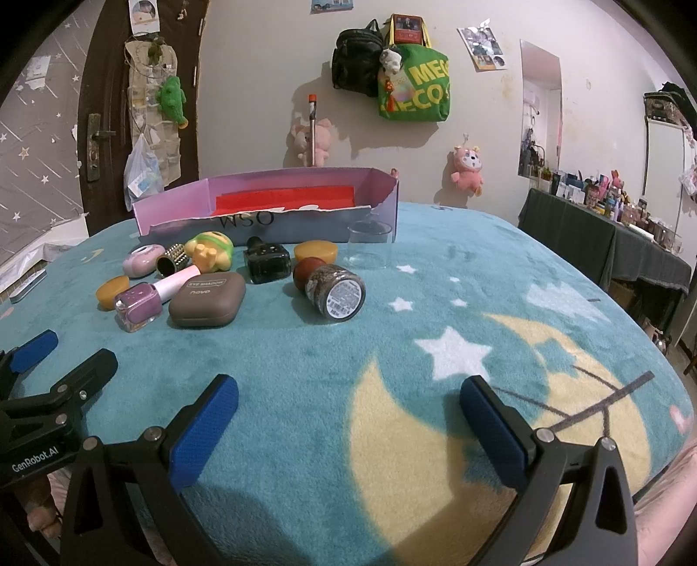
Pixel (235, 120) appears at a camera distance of 1.055 m.
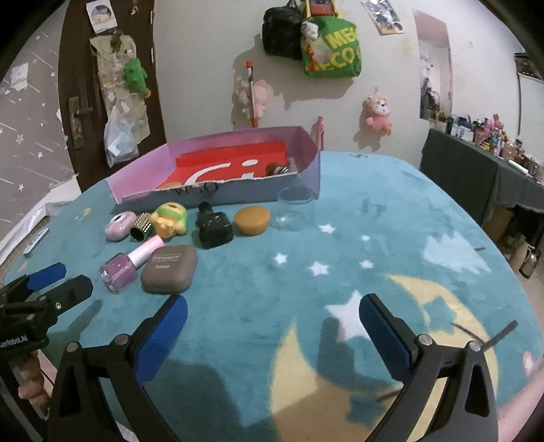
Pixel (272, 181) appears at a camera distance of 0.239 m.
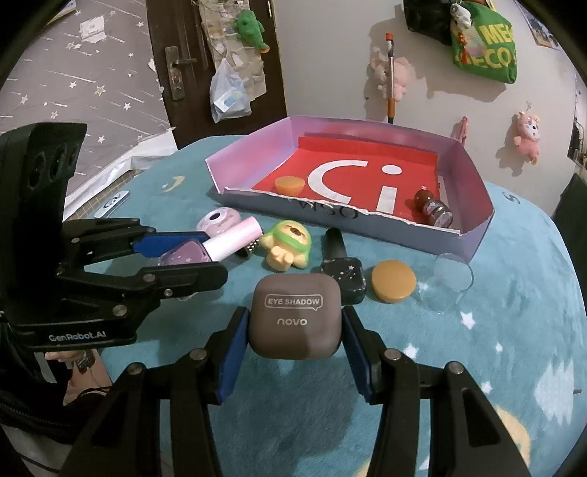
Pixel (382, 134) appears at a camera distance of 0.318 m.
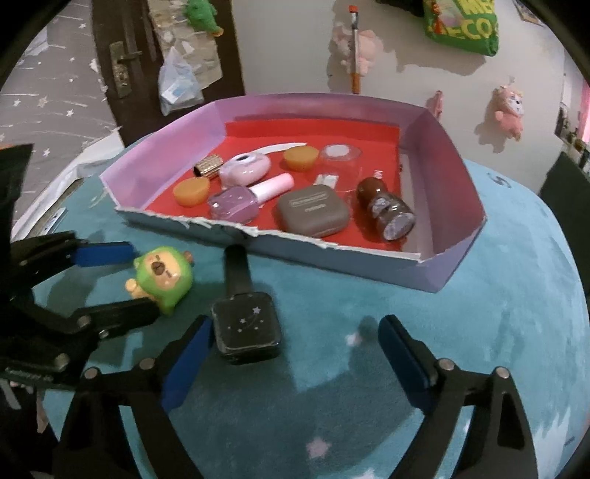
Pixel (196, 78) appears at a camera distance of 0.721 m.
